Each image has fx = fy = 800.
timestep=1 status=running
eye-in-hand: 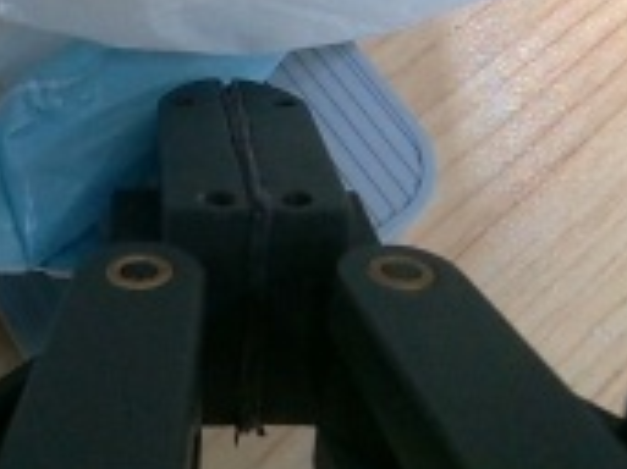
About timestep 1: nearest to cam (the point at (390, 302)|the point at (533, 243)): point at (390, 302)
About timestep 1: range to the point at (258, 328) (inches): 3.4
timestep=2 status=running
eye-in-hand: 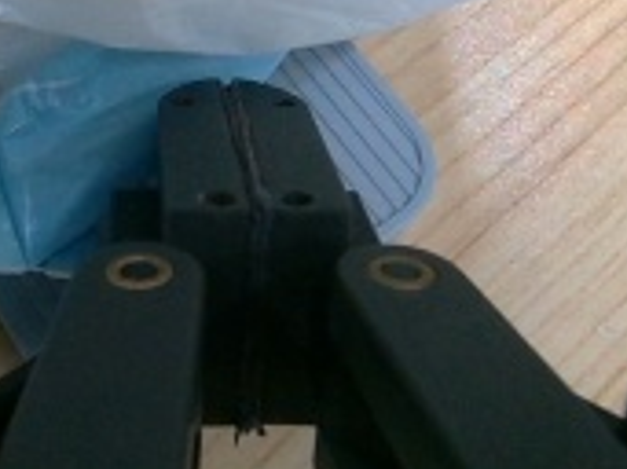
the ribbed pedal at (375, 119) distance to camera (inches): 4.6
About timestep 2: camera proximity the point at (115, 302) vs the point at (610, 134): point at (115, 302)
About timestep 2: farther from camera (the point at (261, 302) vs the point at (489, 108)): point at (489, 108)
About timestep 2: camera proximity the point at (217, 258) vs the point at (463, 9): point at (217, 258)
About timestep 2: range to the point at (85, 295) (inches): 2.7
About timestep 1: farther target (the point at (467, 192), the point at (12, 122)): point at (467, 192)
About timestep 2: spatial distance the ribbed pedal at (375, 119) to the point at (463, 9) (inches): 2.0
